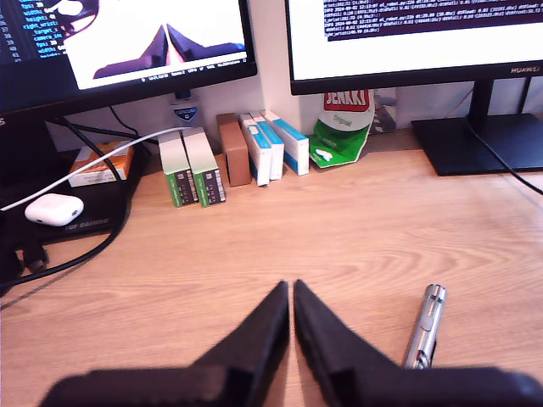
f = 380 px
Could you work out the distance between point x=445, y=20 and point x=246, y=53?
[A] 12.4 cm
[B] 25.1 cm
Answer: B
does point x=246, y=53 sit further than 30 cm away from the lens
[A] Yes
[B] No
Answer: A
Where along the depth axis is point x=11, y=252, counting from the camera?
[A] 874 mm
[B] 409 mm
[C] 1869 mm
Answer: B
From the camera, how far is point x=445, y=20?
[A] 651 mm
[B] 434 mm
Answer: B
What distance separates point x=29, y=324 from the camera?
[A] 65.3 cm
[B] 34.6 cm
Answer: B
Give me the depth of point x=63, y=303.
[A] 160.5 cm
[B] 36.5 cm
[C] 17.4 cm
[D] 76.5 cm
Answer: B
